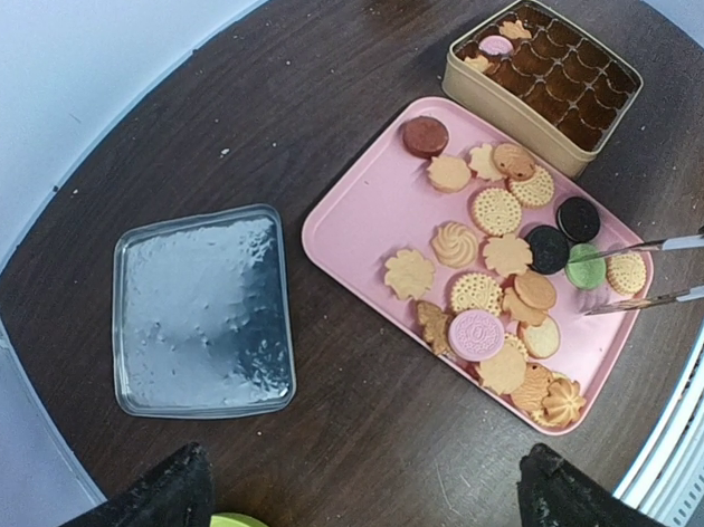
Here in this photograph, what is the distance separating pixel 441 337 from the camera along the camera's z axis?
28.7cm

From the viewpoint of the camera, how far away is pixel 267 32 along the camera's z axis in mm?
428

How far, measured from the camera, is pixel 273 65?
1.338 feet

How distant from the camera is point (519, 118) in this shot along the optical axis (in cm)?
32.2

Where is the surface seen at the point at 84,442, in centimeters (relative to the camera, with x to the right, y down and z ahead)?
(-28.5, 18.5, 29.7)

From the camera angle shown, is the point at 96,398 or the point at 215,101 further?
the point at 215,101

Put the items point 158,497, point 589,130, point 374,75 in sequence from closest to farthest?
point 158,497, point 589,130, point 374,75

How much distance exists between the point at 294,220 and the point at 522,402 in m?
0.258

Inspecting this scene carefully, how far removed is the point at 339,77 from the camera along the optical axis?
1.293ft

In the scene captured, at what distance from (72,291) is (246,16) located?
0.428 metres

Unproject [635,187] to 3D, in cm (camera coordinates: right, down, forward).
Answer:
(31.8, -9.0, 33.6)

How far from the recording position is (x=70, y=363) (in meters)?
0.322

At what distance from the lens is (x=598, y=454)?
26.6cm

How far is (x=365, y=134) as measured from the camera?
1.212 feet

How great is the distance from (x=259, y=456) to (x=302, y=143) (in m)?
0.301

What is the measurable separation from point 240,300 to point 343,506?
202 millimetres

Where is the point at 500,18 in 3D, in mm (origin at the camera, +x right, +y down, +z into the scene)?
(167, -284, 348)

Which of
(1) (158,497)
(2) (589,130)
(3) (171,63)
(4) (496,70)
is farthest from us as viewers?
(3) (171,63)

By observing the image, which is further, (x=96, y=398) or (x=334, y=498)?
(x=96, y=398)

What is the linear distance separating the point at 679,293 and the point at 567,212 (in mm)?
134

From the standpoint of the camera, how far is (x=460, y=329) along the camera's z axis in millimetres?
284

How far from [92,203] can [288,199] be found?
251mm
